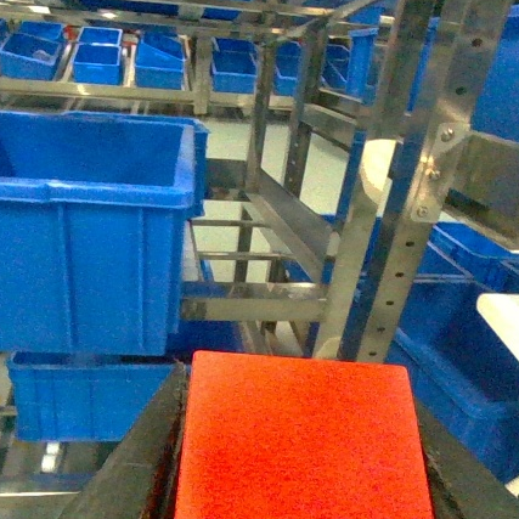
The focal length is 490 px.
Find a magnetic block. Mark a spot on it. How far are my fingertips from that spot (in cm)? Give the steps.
Where the fingertips would meet: pixel (277, 380), depth: about 10.1 cm
Magnetic block: pixel (303, 468), depth: about 6.8 cm
Forward = object depth - fingertip depth = 6.8 - 10.1 = -3.3 cm
Right of the fingertips: about 0.1 cm
Down from the fingertips: about 0.5 cm
Total distance = sqrt(forward^2 + right^2 + down^2) = sqrt((-3.3)^2 + 0.1^2 + 0.5^2) = 3.3 cm
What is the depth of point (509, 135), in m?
0.631
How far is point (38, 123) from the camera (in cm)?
81.2
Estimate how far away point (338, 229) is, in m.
0.622
